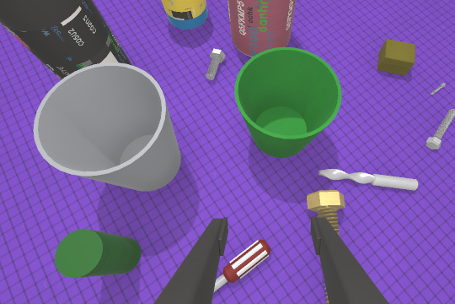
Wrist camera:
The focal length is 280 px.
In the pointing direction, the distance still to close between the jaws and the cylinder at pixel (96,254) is 4.9 cm.
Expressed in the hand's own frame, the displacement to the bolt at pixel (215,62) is 6.1 cm to the left, 6.1 cm up and 23.3 cm forward.
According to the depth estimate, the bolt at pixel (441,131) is 30.8 cm from the camera.
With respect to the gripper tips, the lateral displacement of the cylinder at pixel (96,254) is 11.9 cm to the left.
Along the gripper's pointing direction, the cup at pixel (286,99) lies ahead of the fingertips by 20.0 cm.
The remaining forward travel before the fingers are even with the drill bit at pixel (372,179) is 15.1 cm.
